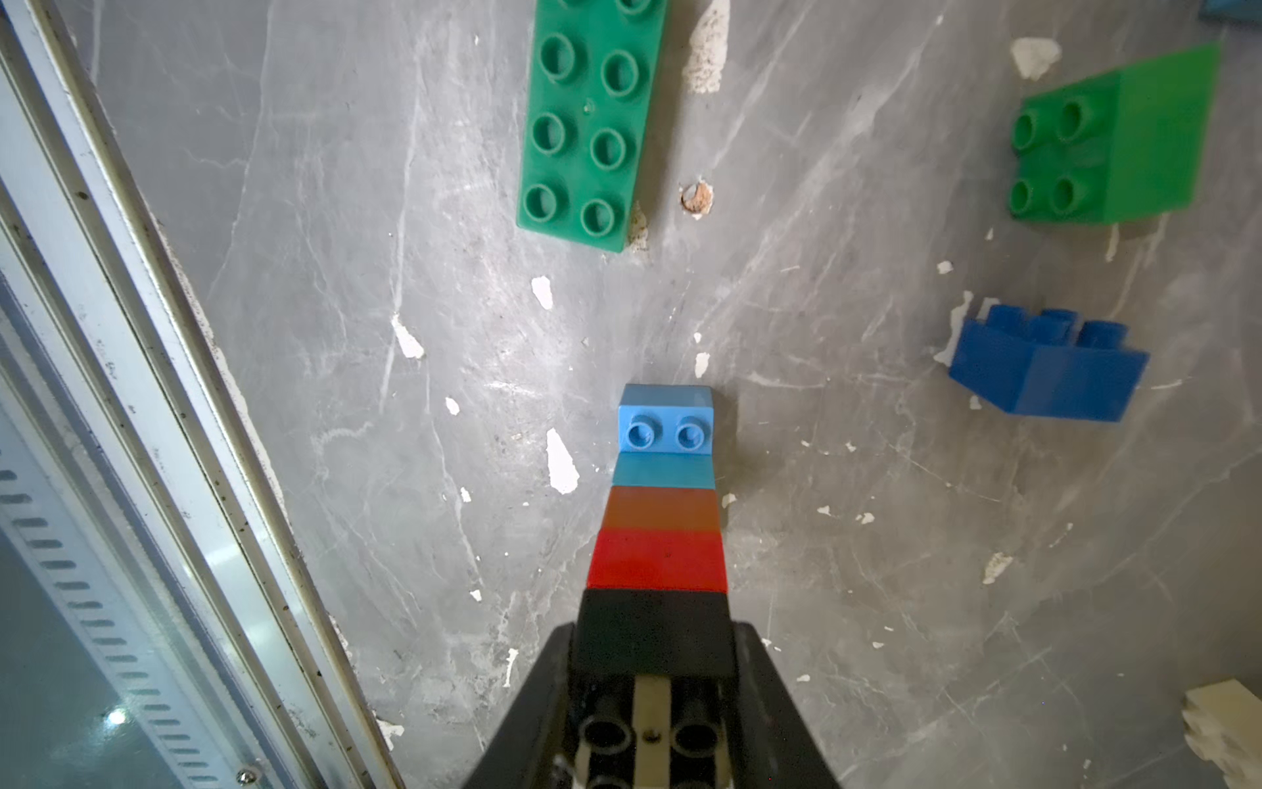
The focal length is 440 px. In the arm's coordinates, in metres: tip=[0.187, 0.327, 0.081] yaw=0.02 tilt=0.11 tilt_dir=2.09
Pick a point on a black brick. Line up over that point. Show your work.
Black brick: pixel (654, 607)
Where the gripper would land: (647, 650)
Error right in the picture ≈ 0.001 m
Error up in the picture ≈ 0.011 m
Picture right, in the arm's axes = (cos(yaw), sin(yaw)) = (cos(0.02), sin(0.02)) = (1.000, 0.020)
Picture up, in the arm's axes = (-sin(yaw), cos(yaw)) = (-0.020, 1.000)
Move = error right × picture right + error up × picture up = 0.001 × (1.000, 0.020) + 0.011 × (-0.020, 1.000) = (0.001, 0.011) m
Target = tip + move = (0.187, 0.327) + (0.001, 0.011) = (0.188, 0.338) m
Length of the move = √(0.001² + 0.011²) = 0.011 m
Lined up before moving (within 0.02 m)? 0.011 < 0.02, so yes
